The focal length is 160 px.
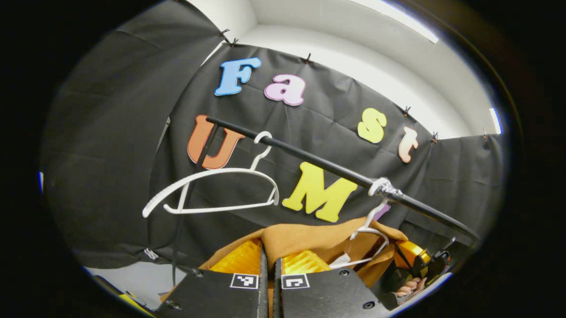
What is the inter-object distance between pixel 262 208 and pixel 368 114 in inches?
31.09

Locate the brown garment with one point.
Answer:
(312, 240)

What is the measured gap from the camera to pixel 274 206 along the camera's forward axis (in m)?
0.713

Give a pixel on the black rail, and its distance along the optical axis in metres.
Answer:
[331, 170], 0.230 metres

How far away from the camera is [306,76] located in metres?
0.742

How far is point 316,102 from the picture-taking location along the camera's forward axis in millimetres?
737

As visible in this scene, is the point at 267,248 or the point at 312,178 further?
the point at 312,178

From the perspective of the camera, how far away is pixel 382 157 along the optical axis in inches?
28.76

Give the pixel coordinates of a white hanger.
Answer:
(367, 240)

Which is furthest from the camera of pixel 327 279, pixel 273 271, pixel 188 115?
pixel 188 115

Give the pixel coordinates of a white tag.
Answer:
[346, 258]

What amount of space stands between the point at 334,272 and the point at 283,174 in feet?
2.174

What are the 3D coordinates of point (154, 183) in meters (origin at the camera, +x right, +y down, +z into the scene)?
(-0.759, 0.156, 0.672)

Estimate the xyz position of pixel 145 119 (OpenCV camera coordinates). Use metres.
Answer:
(-0.641, -0.230, 0.493)

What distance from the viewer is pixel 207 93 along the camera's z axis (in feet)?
2.299

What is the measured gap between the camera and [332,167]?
22.9 cm

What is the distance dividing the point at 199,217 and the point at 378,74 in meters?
1.570

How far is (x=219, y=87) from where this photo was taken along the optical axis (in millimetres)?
709

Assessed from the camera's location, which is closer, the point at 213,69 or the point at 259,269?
the point at 259,269

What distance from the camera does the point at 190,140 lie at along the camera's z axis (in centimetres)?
68.9

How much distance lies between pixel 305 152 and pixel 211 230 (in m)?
0.784
